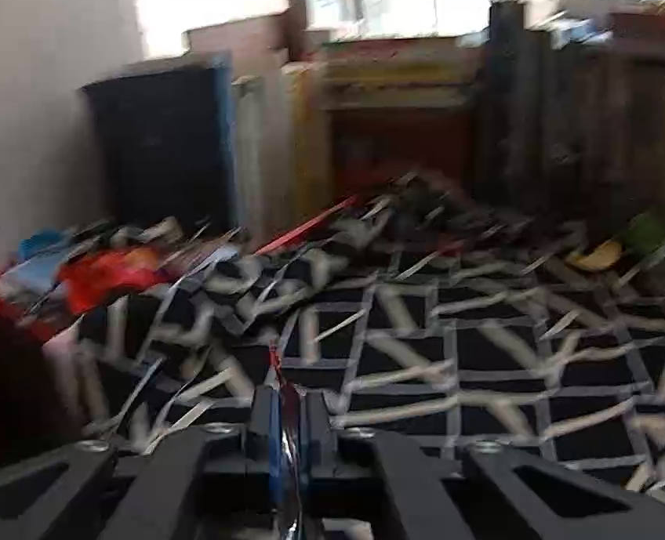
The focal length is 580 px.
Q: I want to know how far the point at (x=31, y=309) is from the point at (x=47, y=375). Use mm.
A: They're about 73 mm apart.
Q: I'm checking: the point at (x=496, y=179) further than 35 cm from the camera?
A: Yes
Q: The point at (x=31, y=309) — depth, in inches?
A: About 21.2 in from the camera.
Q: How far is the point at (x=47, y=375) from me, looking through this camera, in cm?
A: Somewhere near 51.4 cm.
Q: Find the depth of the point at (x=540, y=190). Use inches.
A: That's 29.4 in.
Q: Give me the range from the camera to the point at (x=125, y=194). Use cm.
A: 73.2 cm from the camera.
